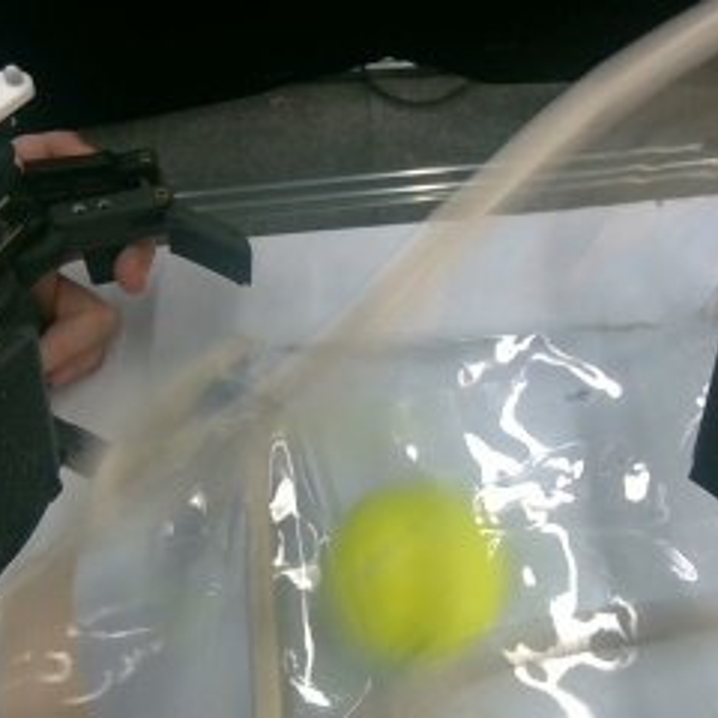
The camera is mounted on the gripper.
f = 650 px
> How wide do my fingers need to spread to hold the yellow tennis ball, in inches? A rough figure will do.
3
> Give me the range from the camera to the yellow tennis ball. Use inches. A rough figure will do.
11
